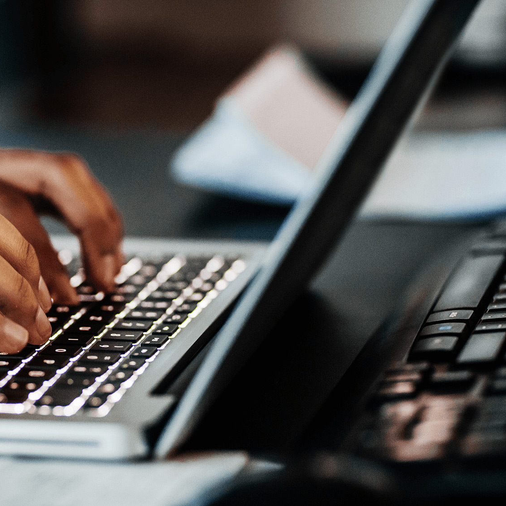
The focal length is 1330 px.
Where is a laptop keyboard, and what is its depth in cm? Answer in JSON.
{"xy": [68, 356], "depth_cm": 60.9}
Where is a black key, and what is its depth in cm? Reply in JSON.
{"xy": [469, 282], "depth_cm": 66.0}
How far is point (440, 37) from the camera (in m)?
0.629
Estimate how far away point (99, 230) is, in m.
0.743
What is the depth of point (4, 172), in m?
0.768
